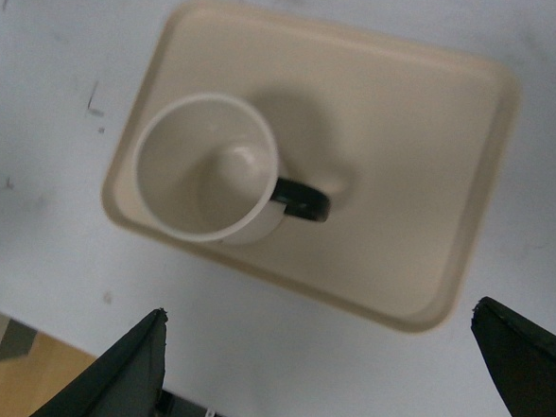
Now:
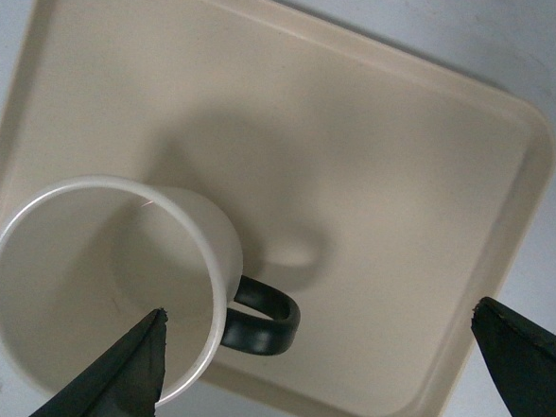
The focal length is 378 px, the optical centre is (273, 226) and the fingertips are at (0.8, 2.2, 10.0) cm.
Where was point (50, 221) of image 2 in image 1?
[171, 132]
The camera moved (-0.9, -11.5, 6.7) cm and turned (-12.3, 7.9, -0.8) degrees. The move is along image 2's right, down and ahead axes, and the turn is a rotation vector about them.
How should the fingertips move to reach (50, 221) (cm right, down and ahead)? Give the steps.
In image 1: (171, 132)
Lens distortion: small
With the camera's turn undone = (171, 132) rotated by (12.3, -7.9, 0.8) degrees = (103, 30)
Shift in y = 30 - 221 = -191 px
Pixels from centre = 30 - 226 = -196 px
Depth = (focal length * move down - pixels from centre * move ahead) / shift = (378 * (-11.5) - (-196) * 6.7) / (-191) = (-4347 - (-1313.2)) / (-191) = -3033.8 / (-191) = 15.9 cm
Right of the camera = (x - centre x) * depth / focal length = (50 - 273) * 15.9 / 378 = -9.4 cm
Down from the camera = (y - centre y) * depth / focal length = (221 - 226) * 15.9 / 378 = -0.2 cm
From the fingertips = (right, down, depth) - fingertips = (-9.4, -0.2, 15.9) - (0.8, 2.2, 10.0) = (-10.2, -2.4, 5.9) cm
Is that point where the fingertips would close? no
